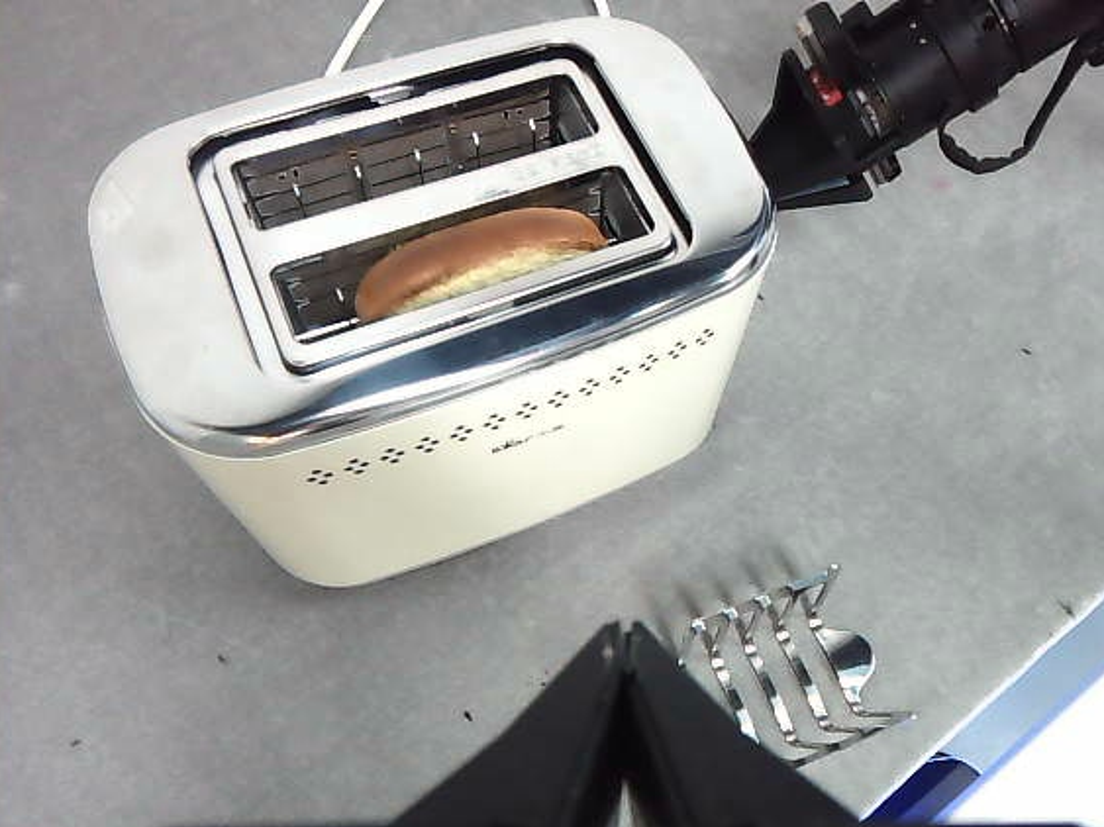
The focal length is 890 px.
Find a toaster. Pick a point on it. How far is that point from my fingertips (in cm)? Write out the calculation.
Where the fingertips would meet: pixel (629, 685), depth ≈ 12.3 cm
Toaster: pixel (387, 445), depth ≈ 32.3 cm
Forward = object depth − fingertip depth = 32.3 − 12.3 = 20.0 cm
Right of the fingertips ≈ -8.6 cm
Down from the fingertips ≈ -3.9 cm
Total distance = √(forward² + right² + down²) = √(20.0² + (-8.6)² + (-3.9)²) = 22.1 cm
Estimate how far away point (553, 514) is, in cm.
45.7
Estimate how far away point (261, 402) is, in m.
0.299
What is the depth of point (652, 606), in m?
0.466
